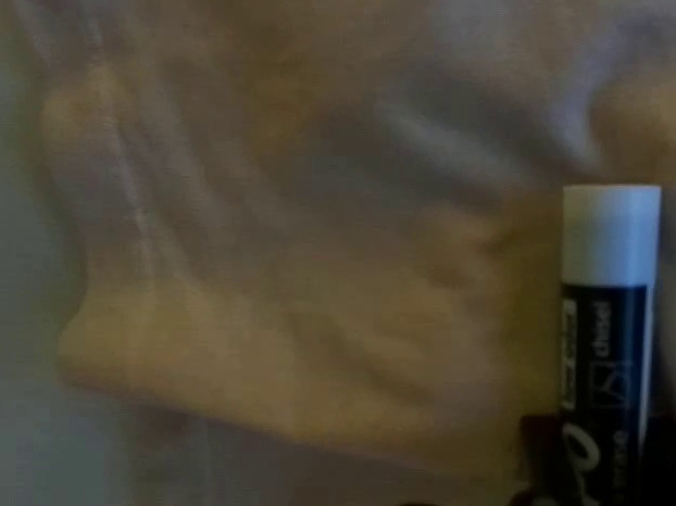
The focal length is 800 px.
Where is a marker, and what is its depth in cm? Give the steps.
Position in the image: (609, 334)
Edges: (561, 379), (651, 383)
Size in the image = √((651 − 561)² + (383 − 379)²) = 90 px
Physical size ≈ 1.7 cm
Depth = focal length × physical size ÷ size in the image = 800 × 1.7 ÷ 90 = 15.1 cm
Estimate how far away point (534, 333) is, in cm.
17.3
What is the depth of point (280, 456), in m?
0.20
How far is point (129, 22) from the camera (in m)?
0.18
